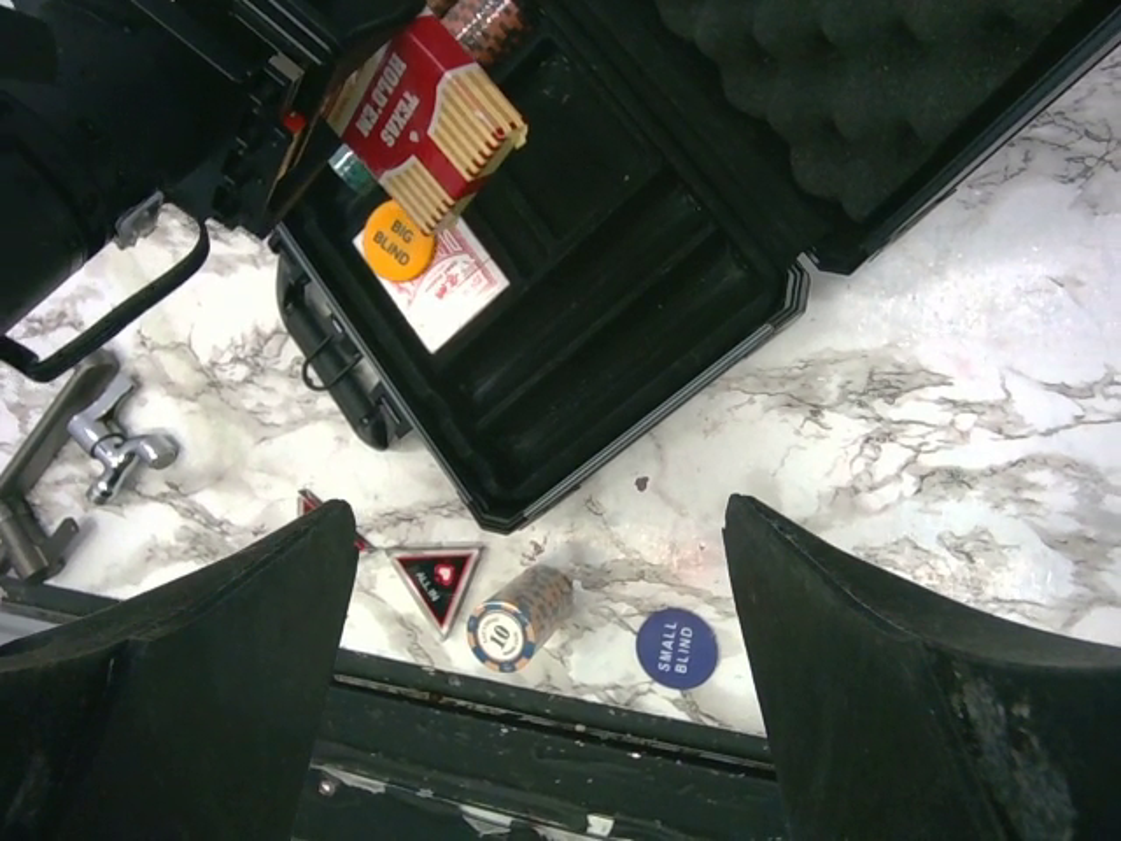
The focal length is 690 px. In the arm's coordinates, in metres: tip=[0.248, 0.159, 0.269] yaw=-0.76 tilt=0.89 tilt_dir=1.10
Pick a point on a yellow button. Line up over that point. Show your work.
Yellow button: at (398, 249)
Where the gripper would land: (712, 445)
Offset right in the picture ≈ -0.179 m
Offset up in the picture ≈ 0.119 m
Picture right, in the arm's axes = (cos(yaw), sin(yaw)) = (cos(-0.76), sin(-0.76)) = (0.725, -0.689)
Picture up, in the arm's axes = (-sin(yaw), cos(yaw)) = (0.689, 0.725)
Move = offset right × picture right + offset up × picture up = -0.179 × (0.725, -0.689) + 0.119 × (0.689, 0.725) = (-0.048, 0.210) m
Goal = tip + move = (0.248, 0.159) + (-0.048, 0.210) = (0.200, 0.369) m
Length of the move = √((-0.048)² + 0.210²) = 0.215 m
Lined up before the move (within 0.02 m)? 0.215 ≥ 0.02, so no
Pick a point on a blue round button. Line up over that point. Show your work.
Blue round button: at (678, 652)
Where the gripper would land: (712, 445)
Offset right in the picture ≈ -0.021 m
Offset up in the picture ≈ -0.121 m
Picture right, in the arm's axes = (cos(yaw), sin(yaw)) = (cos(-0.76), sin(-0.76)) = (0.725, -0.689)
Picture up, in the arm's axes = (-sin(yaw), cos(yaw)) = (0.689, 0.725)
Move = offset right × picture right + offset up × picture up = -0.021 × (0.725, -0.689) + (-0.121) × (0.689, 0.725) = (-0.099, -0.073) m
Goal = tip + move = (0.248, 0.159) + (-0.099, -0.073) = (0.149, 0.086) m
Length of the move = √((-0.099)² + (-0.073)²) = 0.123 m
Lined up before the move (within 0.02 m)? 0.123 ≥ 0.02, so no
